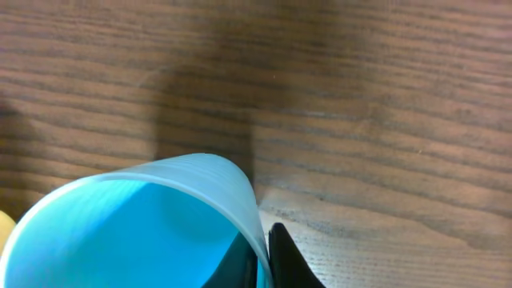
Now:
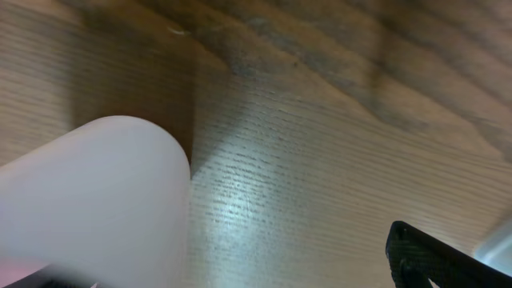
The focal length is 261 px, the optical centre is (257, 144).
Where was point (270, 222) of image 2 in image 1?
out of view
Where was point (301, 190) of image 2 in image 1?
out of view
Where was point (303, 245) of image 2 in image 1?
out of view
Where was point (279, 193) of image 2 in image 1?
out of view
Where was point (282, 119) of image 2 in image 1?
hidden
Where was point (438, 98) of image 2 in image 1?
[373, 208]
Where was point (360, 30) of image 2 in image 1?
[286, 176]
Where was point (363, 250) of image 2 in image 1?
out of view
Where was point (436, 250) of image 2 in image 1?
on the gripper
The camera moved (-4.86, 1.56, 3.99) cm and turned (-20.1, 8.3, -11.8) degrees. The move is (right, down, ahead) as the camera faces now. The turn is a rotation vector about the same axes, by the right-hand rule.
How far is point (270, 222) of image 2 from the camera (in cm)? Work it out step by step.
Same point in image 1: out of view, so can't triangulate
Estimated depth ≈ 16.3 cm
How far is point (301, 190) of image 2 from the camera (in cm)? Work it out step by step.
Same point in image 1: out of view, so can't triangulate
Estimated depth ≈ 15.3 cm
